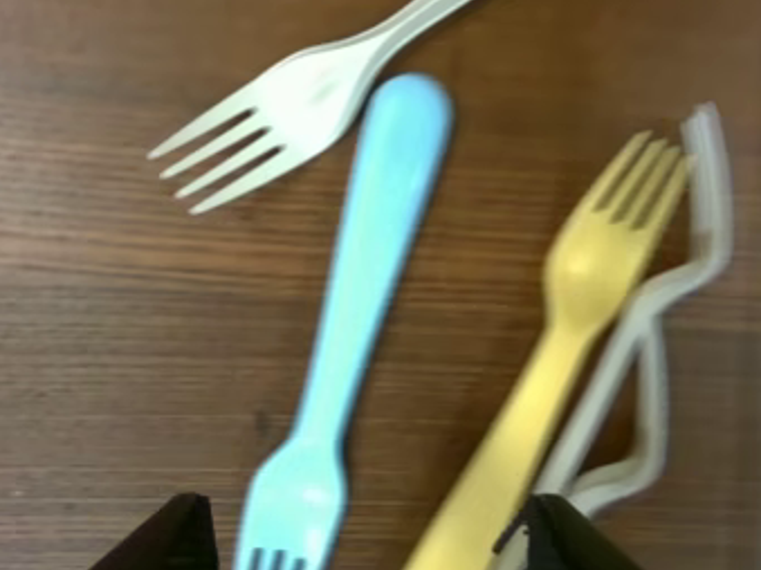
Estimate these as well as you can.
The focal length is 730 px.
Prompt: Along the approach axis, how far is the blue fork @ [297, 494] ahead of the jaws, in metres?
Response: 0.082 metres or so.

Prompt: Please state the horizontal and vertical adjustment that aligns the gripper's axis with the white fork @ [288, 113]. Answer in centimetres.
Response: Move 2.3 centimetres left and 2.3 centimetres up.

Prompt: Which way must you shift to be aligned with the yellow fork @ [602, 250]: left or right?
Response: Right, that's it.

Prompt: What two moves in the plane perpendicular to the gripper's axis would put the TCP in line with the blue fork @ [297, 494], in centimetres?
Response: Move 2.0 centimetres left and 7.1 centimetres down.

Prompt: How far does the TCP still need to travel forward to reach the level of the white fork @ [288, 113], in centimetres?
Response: It's 12.8 centimetres.

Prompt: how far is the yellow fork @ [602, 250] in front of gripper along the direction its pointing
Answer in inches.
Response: 4.6 inches.

